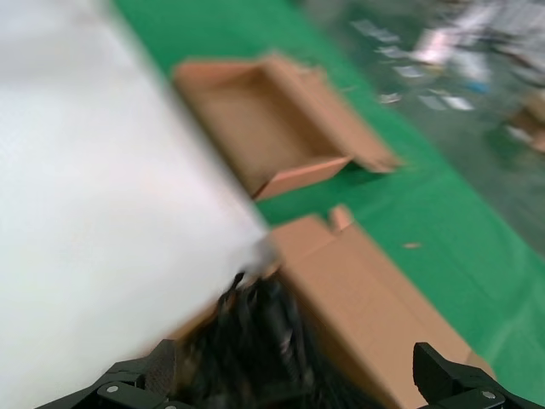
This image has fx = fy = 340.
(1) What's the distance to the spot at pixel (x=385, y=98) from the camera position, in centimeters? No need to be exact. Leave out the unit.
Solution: 87
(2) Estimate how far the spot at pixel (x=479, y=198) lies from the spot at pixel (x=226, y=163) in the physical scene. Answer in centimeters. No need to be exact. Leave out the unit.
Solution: 61
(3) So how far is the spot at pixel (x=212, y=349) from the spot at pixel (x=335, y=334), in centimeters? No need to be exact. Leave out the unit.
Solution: 13
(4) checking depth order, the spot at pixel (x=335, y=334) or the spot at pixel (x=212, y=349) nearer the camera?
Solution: spot at pixel (x=212, y=349)
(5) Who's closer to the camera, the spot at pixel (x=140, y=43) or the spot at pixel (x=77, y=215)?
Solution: spot at pixel (x=77, y=215)
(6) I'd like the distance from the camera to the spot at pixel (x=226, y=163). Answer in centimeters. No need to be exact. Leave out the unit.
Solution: 46
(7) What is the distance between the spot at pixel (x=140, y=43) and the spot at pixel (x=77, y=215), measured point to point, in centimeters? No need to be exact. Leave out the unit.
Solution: 37
